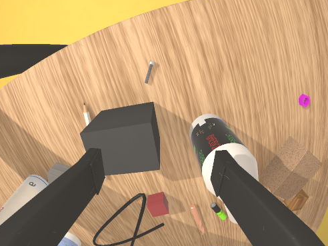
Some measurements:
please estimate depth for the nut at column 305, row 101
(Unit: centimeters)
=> Estimated at 21.3 centimeters.
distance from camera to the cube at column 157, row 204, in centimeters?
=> Its depth is about 23.9 centimeters.
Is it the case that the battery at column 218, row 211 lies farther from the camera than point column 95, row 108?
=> Yep
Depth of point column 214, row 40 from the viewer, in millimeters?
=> The depth is 188 millimeters.
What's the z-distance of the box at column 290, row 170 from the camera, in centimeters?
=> The box at column 290, row 170 sits about 20.5 centimeters away.
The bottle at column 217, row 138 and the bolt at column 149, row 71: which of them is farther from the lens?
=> The bolt is more distant.
